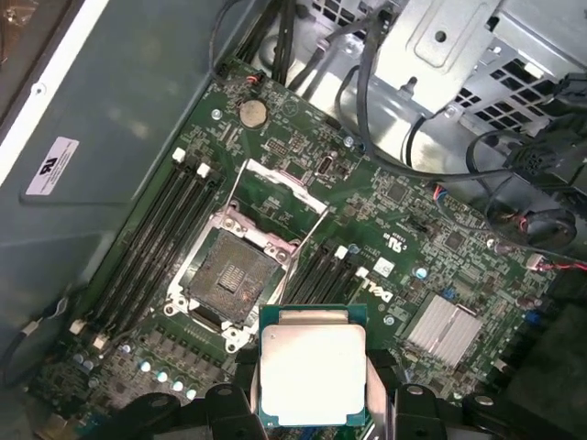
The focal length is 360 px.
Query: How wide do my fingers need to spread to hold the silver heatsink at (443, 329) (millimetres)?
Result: 47
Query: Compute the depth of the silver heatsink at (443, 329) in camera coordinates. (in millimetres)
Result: 274
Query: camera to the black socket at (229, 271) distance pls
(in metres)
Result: 0.279
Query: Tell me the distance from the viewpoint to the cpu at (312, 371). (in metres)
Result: 0.144
